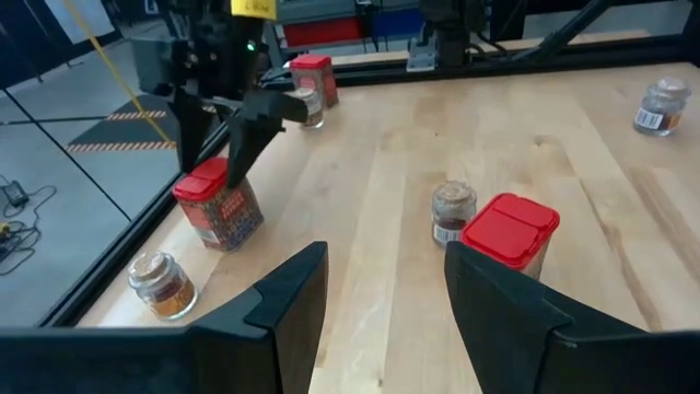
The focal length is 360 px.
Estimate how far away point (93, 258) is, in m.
1.713
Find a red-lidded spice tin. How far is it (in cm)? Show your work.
Location: (222, 209)
Edge pixels: (197, 168), (244, 240)
Size in the image = sqrt((244 - 197)^2 + (240 - 168)^2) = 86 px
Physical size ≈ 9.0 cm
Distance from the camera = focal length * physical size / size in the image = 360 * 9.0 / 86 = 37.7 cm
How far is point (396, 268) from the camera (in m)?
0.331
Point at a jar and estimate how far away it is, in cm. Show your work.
Location: (161, 284)
Edge pixels: (139, 255), (184, 314)
Size in the image = sqrt((184 - 139)^2 + (314 - 255)^2) = 74 px
Physical size ≈ 6.7 cm
Distance from the camera = focal length * physical size / size in the image = 360 * 6.7 / 74 = 32.6 cm
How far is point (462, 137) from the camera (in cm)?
48.5
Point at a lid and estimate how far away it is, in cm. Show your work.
Location: (511, 228)
Edge pixels: (481, 212), (543, 244)
Size in the image = sqrt((543 - 481)^2 + (244 - 212)^2) = 70 px
Physical size ≈ 4.5 cm
Distance from the camera = focal length * physical size / size in the image = 360 * 4.5 / 70 = 23.1 cm
